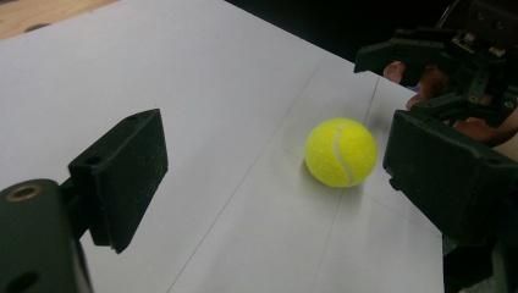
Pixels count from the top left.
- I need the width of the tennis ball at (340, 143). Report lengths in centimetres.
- 6.2 centimetres.
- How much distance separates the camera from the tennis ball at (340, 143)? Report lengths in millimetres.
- 227 millimetres.
